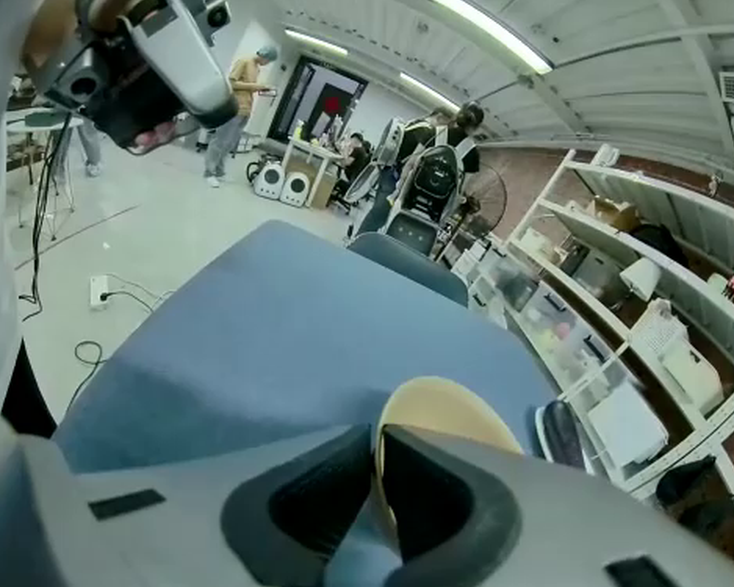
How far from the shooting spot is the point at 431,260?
1.717 ft

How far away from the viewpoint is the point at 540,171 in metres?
2.57

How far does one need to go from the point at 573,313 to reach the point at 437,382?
1.46 m

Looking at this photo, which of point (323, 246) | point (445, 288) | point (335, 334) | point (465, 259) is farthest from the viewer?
point (465, 259)

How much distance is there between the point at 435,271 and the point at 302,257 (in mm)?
309

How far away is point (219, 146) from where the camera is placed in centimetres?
212.0

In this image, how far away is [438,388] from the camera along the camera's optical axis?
0.436ft

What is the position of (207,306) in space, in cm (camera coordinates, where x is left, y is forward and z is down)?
(13.7, 18.3, 1.0)

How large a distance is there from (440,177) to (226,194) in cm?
212.3

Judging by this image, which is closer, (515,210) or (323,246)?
(323,246)

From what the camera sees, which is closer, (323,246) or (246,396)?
(246,396)

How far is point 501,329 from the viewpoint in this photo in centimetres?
48.9

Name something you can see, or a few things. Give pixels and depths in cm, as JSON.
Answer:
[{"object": "bowl", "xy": [456, 412], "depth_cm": 13.3}]

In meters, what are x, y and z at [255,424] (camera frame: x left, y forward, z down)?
(0.071, 0.130, 0.082)

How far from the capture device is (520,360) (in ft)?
1.32

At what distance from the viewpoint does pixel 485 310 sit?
1.80m

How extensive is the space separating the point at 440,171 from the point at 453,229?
1.01 metres

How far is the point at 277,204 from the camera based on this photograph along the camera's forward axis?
2584mm
